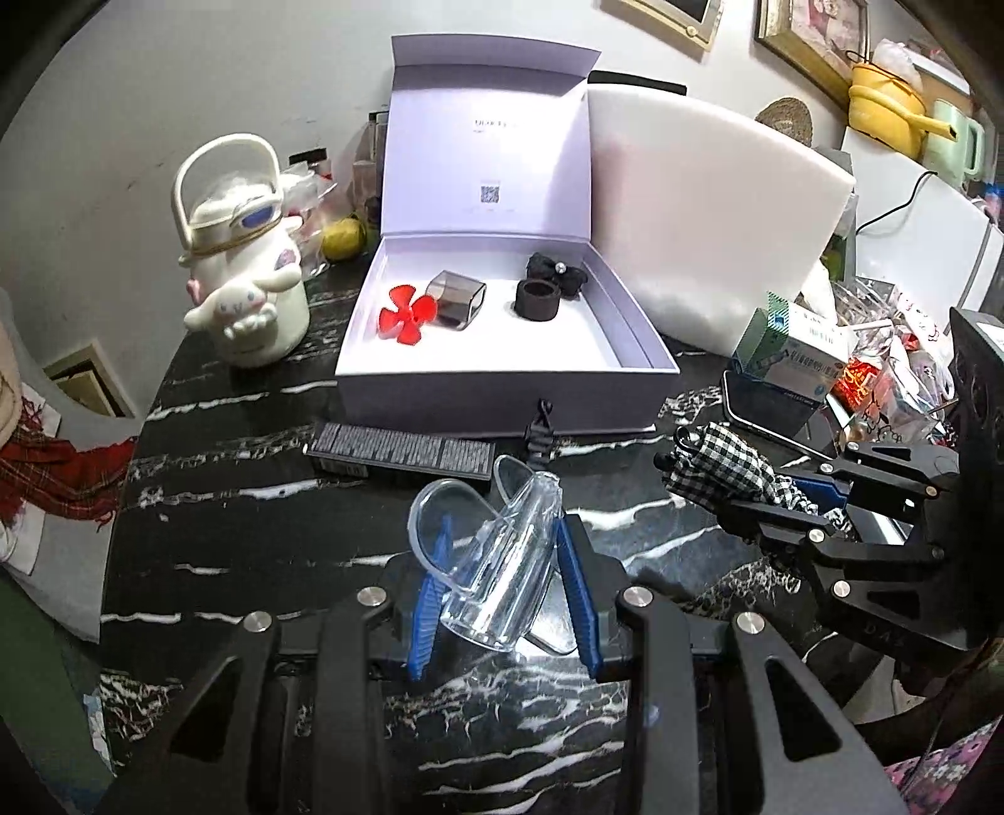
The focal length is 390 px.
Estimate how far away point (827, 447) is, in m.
0.28
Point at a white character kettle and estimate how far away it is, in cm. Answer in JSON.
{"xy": [245, 262], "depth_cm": 21.6}
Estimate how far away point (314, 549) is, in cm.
19.7
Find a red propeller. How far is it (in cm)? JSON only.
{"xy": [405, 317], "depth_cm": 31.1}
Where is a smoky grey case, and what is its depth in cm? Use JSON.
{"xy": [458, 297], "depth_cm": 32.0}
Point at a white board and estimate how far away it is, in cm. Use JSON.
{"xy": [709, 213], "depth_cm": 28.2}
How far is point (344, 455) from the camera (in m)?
0.22
